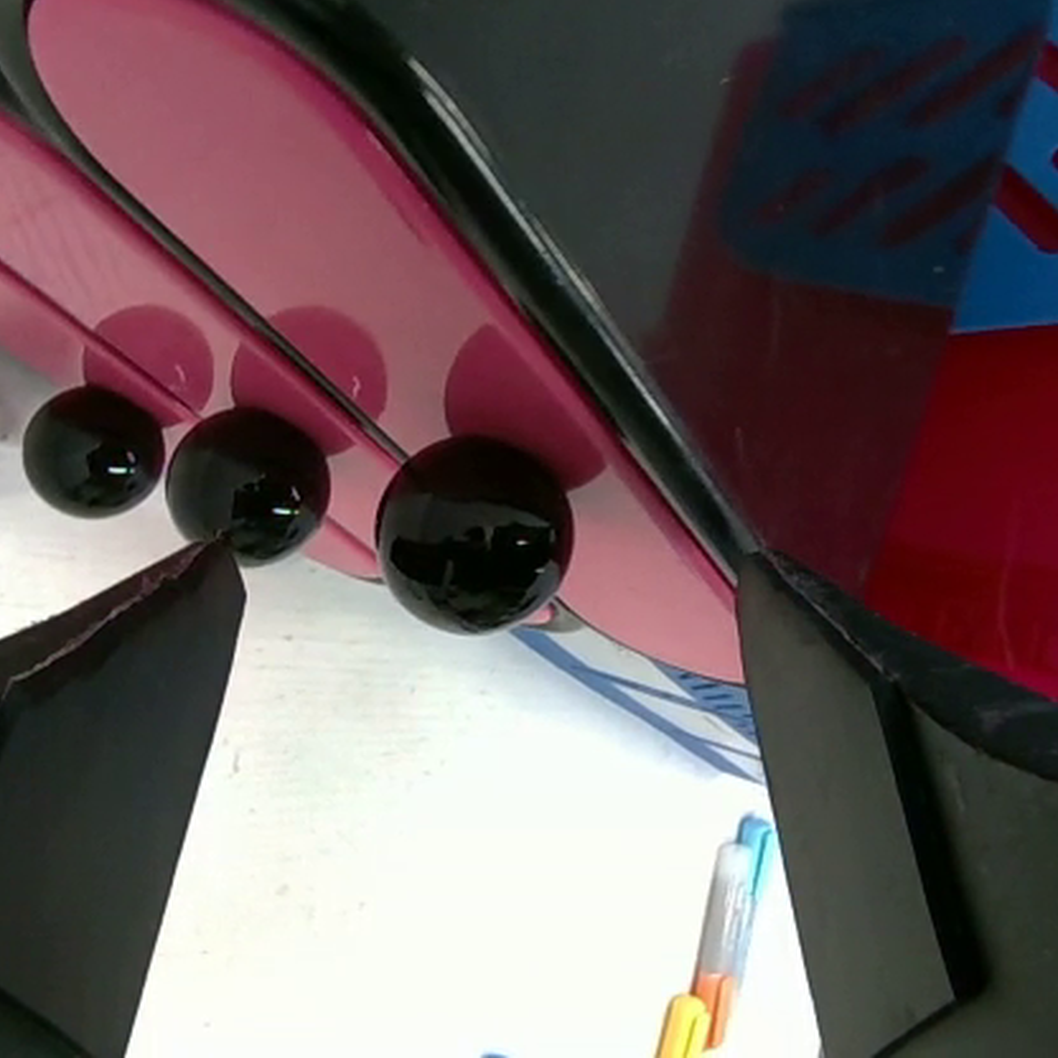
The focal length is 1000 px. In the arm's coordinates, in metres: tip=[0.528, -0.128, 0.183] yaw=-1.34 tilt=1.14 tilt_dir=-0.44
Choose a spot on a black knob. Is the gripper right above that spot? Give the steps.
Black knob: at (474, 530)
Spot straight below the gripper: (484, 569)
Offset right in the picture ≈ -0.005 m
Offset up in the picture ≈ 0.007 m
Picture right, in the arm's axes = (cos(yaw), sin(yaw)) = (cos(-1.34), sin(-1.34)) = (0.229, -0.973)
Picture up, in the arm's axes = (-sin(yaw), cos(yaw)) = (0.973, 0.229)
Move = offset right * picture right + offset up * picture up = -0.005 * (0.229, -0.973) + 0.007 * (0.973, 0.229) = (0.006, 0.006) m
Target = tip + move = (0.528, -0.128) + (0.006, 0.006) = (0.534, -0.122) m
Distance to move = sqrt(0.006^2 + 0.006^2) = 0.008 m
Lined up (within 0.02 m)? 0.008 < 0.02, so yes
